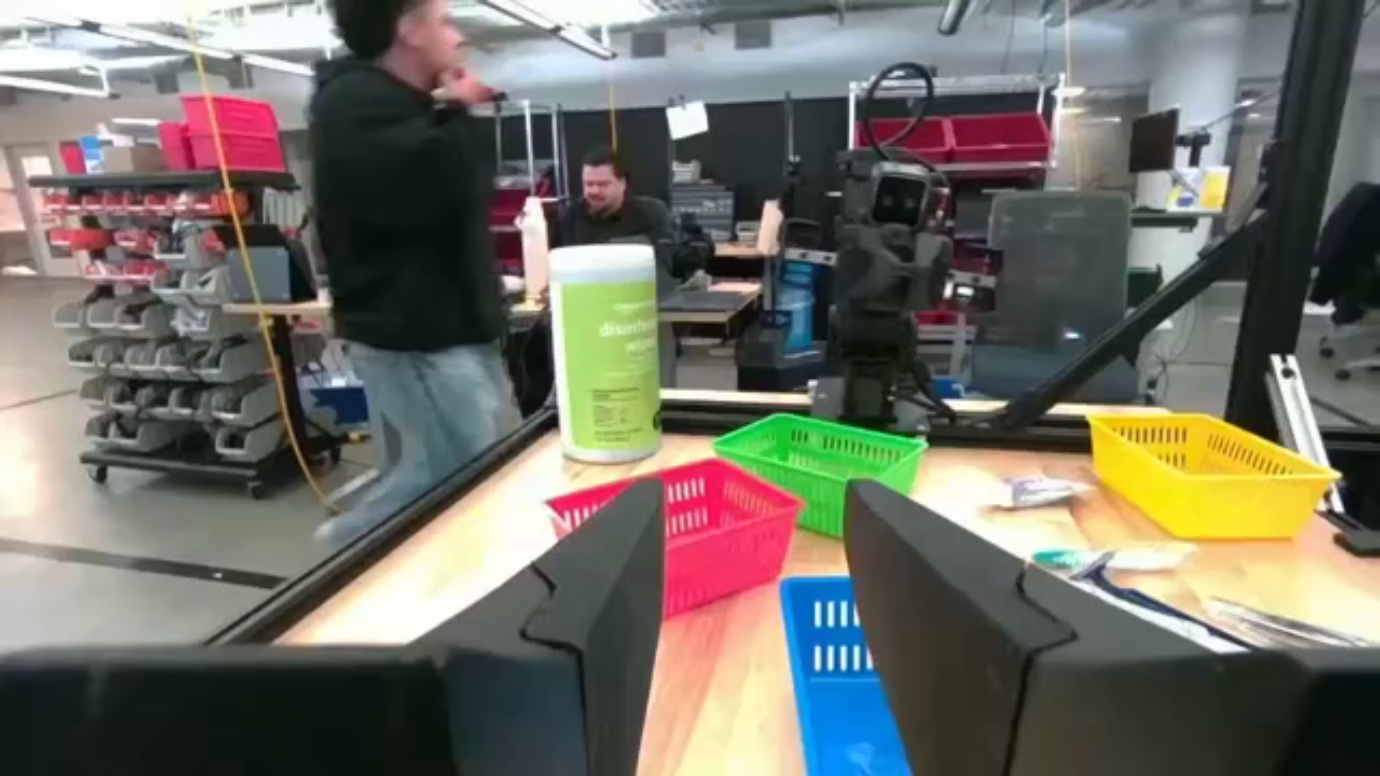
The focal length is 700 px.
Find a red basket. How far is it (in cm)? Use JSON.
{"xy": [1008, 136], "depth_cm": 414.0}
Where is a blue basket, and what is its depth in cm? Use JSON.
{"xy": [850, 736], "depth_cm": 33.8}
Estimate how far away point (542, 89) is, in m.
4.931
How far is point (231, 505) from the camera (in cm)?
271.2
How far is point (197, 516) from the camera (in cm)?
261.2
